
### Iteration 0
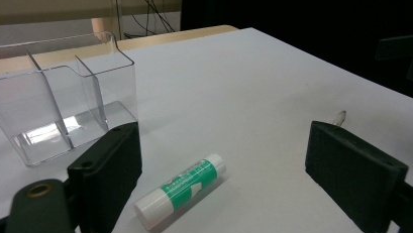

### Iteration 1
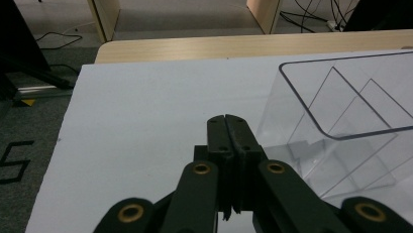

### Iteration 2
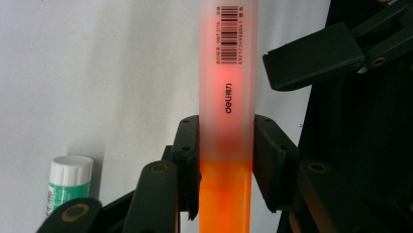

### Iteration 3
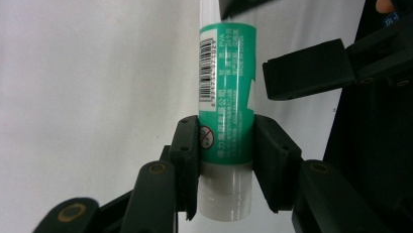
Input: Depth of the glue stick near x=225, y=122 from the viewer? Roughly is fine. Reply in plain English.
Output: It's roughly 3 inches from the lens.
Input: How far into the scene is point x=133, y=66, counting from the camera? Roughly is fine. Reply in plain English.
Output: The depth is 7 inches.
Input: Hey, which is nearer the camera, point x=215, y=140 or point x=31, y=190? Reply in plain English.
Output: Point x=215, y=140, it seems.
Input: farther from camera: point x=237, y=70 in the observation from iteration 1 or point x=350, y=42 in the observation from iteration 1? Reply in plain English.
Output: I think point x=350, y=42 in the observation from iteration 1.
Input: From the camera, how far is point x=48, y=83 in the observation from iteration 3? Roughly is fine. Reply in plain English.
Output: I'd estimate 6 inches.
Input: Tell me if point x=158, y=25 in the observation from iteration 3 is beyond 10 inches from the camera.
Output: nope
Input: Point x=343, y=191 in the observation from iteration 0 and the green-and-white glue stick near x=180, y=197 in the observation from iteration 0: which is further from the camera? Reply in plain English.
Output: The green-and-white glue stick near x=180, y=197 in the observation from iteration 0 is more distant.
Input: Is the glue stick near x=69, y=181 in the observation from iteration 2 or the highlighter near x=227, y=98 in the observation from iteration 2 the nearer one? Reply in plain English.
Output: It's the highlighter.
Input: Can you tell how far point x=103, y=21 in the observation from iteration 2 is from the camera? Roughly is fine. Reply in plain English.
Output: Estimated at 6 inches.
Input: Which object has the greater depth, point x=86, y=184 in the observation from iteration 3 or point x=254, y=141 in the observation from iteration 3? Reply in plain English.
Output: Point x=86, y=184 in the observation from iteration 3 is deeper.
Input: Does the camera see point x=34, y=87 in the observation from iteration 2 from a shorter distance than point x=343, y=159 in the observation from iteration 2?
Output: yep
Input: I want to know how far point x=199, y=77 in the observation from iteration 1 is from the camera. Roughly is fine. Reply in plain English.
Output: Its depth is about 11 inches.
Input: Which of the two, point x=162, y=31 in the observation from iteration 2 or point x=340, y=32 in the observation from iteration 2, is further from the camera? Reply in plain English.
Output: Point x=162, y=31 in the observation from iteration 2 is the more distant one.
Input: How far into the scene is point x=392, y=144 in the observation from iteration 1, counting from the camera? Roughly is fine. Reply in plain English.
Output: Looks like 5 inches.
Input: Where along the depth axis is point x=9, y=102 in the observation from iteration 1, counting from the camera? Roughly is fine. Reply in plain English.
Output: Close to 44 inches.
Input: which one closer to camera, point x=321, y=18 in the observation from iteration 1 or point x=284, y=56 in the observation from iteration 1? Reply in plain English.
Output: Pretty sure it's point x=284, y=56 in the observation from iteration 1.
